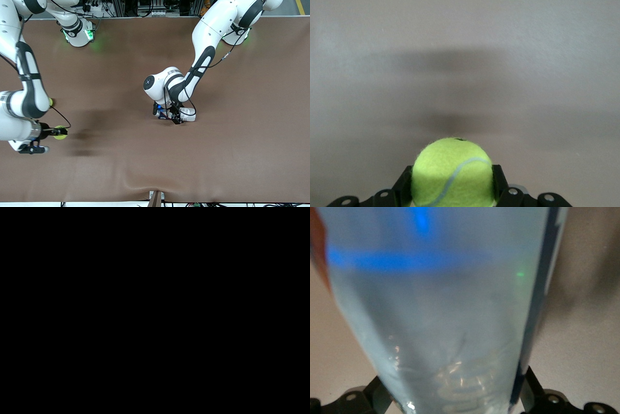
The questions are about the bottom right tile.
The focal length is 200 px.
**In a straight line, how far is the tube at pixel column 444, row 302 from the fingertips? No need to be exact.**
0.09m

